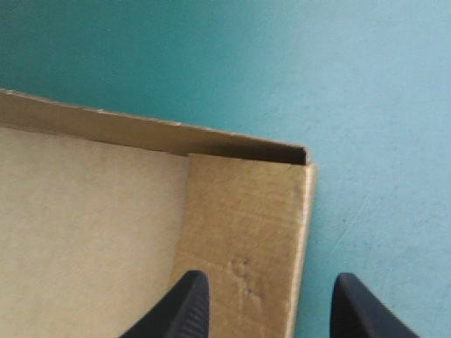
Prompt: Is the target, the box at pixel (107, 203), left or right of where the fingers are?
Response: left

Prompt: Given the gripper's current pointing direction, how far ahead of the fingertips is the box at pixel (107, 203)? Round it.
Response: 21 cm

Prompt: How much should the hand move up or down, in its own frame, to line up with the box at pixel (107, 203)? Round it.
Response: down by 6 cm

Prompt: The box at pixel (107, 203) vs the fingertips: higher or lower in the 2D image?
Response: higher

